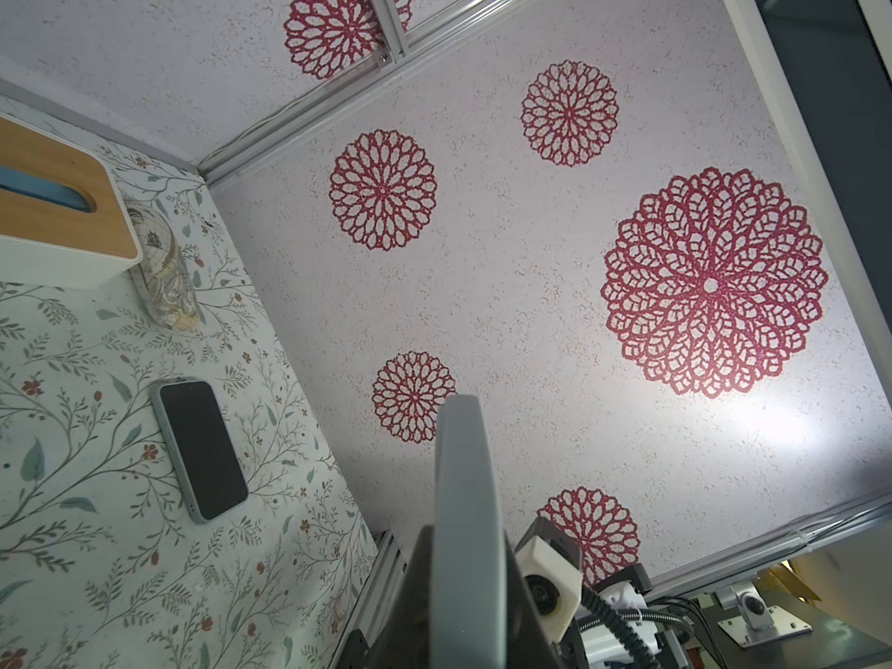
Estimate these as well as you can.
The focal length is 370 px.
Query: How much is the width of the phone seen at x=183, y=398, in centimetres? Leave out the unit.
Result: 6.6
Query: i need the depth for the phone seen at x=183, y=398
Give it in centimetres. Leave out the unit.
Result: 42.3
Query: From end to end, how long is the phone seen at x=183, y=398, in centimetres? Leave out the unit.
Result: 14.9
